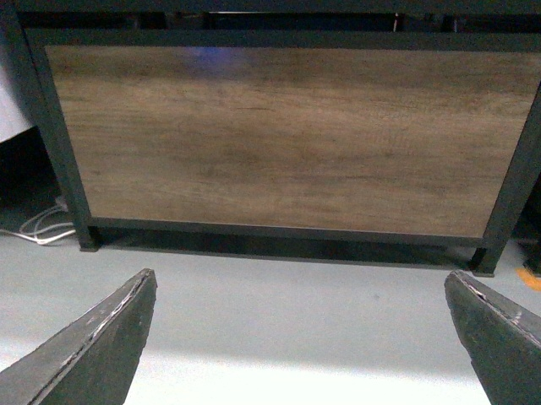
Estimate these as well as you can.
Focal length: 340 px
<question>Looking at this photo, is the spot at pixel (96, 372) or the spot at pixel (387, 177) farther from where the picture was taken?</question>
<answer>The spot at pixel (387, 177)</answer>
<question>Find the depth of the spot at pixel (52, 118). Measure in centimeters. Roughly is fine.</question>
<answer>70 cm</answer>
<question>Estimate the true distance between the spot at pixel (387, 177) and the spot at pixel (49, 108). Measure in centimeters. Roughly is fine.</question>
<answer>72 cm</answer>
<question>Of the two, the spot at pixel (100, 218) and the spot at pixel (489, 325), which is closest to the camera?</question>
<answer>The spot at pixel (489, 325)</answer>
